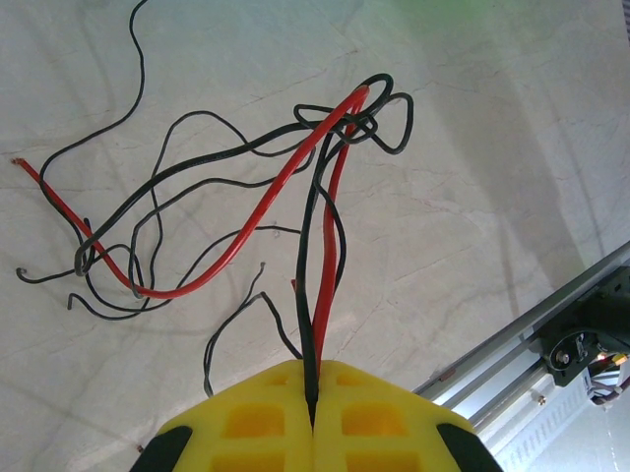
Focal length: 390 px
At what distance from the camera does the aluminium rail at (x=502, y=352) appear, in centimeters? 37.8
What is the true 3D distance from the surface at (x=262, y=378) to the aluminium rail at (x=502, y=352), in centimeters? 36.8
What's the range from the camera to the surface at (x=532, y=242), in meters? 0.405
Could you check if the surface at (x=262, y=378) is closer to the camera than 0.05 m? No
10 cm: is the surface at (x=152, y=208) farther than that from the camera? Yes
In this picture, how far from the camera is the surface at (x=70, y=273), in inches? 8.2
